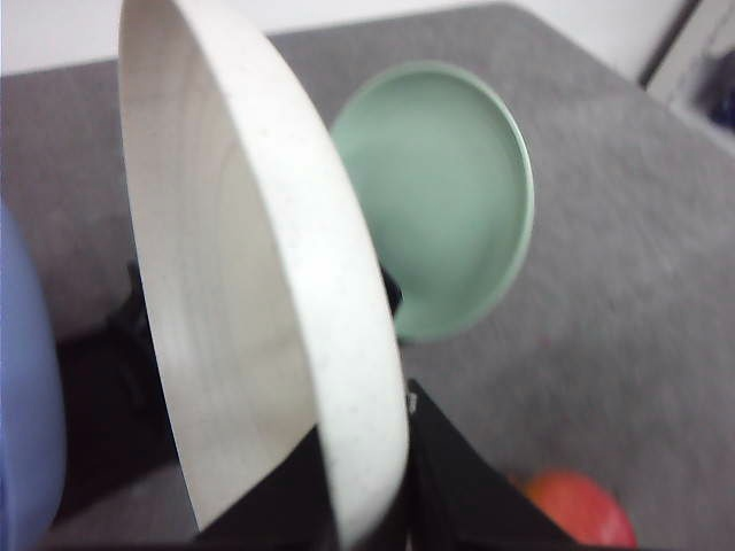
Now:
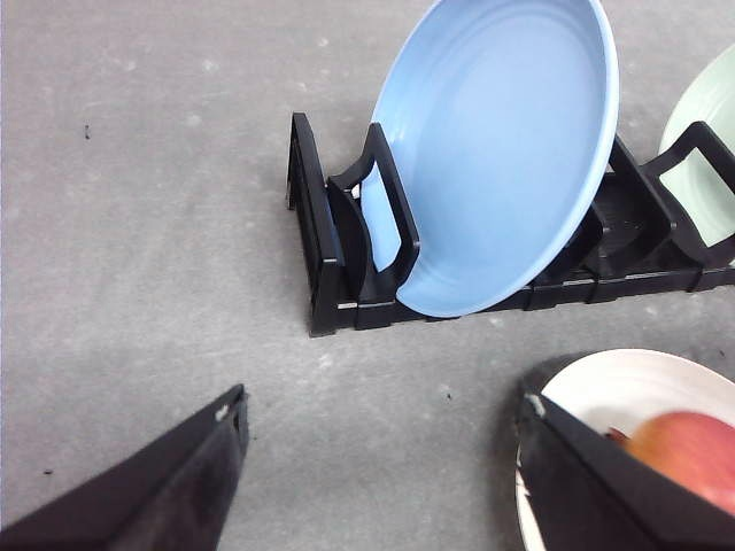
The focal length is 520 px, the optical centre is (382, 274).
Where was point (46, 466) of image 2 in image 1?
out of view
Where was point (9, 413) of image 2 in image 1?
out of view
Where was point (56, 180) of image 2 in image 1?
out of view
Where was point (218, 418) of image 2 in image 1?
on the gripper
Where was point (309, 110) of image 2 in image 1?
out of view
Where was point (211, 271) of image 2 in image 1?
out of view
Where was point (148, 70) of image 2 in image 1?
out of view
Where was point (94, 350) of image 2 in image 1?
out of view
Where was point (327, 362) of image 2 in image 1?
out of view
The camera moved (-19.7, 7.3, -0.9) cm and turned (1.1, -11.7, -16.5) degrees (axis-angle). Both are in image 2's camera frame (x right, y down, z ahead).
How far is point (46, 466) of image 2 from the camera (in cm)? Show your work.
Same point in image 1: out of view, so can't triangulate
Estimated depth ~ 26.2 cm
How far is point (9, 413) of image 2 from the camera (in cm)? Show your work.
Same point in image 1: out of view, so can't triangulate
Estimated depth ~ 27.3 cm
